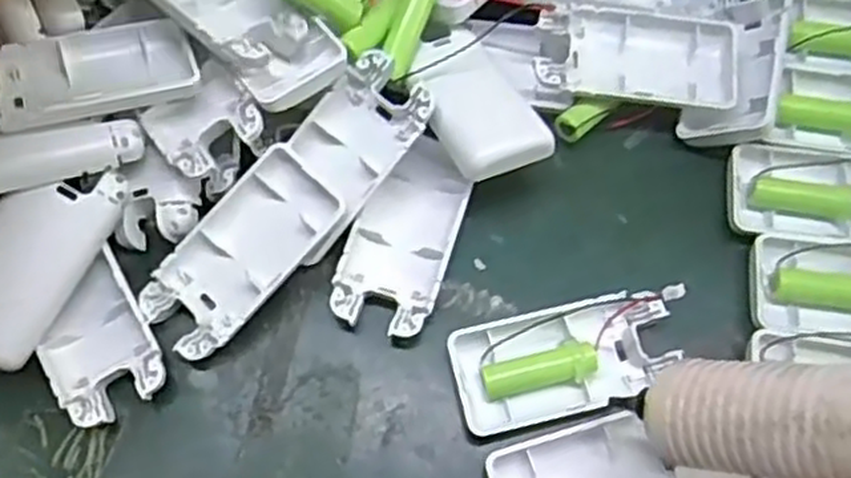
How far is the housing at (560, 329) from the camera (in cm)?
36.9
